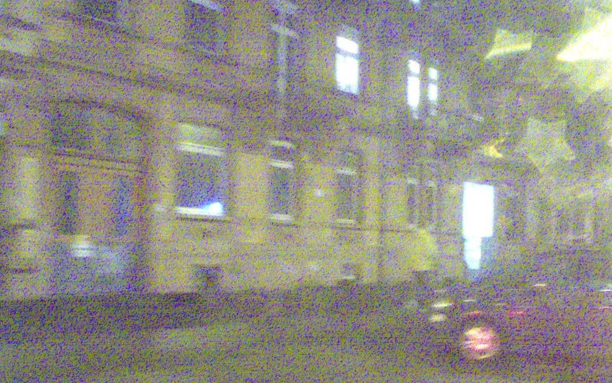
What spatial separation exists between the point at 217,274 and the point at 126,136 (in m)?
4.21

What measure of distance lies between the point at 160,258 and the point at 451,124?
11.1m

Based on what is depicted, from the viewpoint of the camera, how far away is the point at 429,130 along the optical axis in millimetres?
19083

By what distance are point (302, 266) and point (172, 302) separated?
5547 millimetres

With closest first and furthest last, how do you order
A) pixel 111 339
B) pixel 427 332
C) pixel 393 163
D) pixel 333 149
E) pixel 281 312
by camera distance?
1. pixel 111 339
2. pixel 427 332
3. pixel 281 312
4. pixel 333 149
5. pixel 393 163

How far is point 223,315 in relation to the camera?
1022 centimetres

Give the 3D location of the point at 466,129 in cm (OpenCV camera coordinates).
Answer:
(521, -192, 2066)

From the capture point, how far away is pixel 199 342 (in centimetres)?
751

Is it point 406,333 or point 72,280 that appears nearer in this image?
point 406,333

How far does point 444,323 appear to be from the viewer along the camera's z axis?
809 centimetres

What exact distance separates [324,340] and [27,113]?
6994mm

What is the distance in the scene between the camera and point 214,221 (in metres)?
14.2

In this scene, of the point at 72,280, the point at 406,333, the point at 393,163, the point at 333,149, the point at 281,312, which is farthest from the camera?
the point at 393,163

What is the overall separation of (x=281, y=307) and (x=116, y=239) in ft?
13.0

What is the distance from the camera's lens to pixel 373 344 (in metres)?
8.25

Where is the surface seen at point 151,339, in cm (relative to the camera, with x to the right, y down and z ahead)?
(-206, 189, 762)

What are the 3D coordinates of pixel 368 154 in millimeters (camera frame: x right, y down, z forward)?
(1868, -1053, 18733)

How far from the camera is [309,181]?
16.8 m

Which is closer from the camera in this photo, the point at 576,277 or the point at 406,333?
the point at 576,277

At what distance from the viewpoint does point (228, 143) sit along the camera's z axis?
14.9 m

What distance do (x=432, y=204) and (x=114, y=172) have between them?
1266 centimetres

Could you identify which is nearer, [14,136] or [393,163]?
[14,136]

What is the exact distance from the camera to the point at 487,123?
25178 millimetres
